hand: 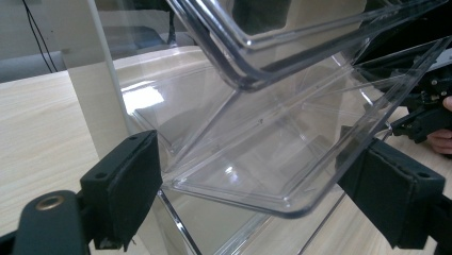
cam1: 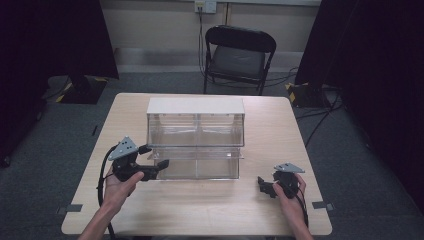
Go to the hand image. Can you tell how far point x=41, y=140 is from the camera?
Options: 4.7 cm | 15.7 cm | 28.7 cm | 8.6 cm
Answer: 28.7 cm
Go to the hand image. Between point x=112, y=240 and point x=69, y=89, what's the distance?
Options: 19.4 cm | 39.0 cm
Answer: 39.0 cm
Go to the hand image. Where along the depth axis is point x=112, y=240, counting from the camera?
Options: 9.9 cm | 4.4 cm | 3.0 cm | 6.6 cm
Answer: 6.6 cm
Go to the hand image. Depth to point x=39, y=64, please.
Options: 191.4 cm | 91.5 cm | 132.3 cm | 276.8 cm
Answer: 132.3 cm
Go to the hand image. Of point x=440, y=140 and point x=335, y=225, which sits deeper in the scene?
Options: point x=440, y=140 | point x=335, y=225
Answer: point x=440, y=140
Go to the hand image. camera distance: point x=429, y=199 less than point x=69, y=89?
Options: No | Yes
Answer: Yes
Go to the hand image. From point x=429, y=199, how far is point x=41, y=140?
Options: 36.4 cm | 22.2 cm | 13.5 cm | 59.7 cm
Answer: 36.4 cm
